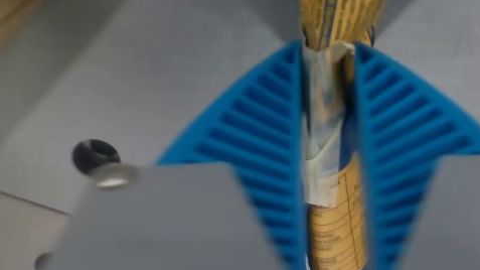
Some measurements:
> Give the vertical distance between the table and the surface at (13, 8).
It's 26mm up.
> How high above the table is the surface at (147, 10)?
It's 0mm up.
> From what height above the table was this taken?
The camera is at 194mm.
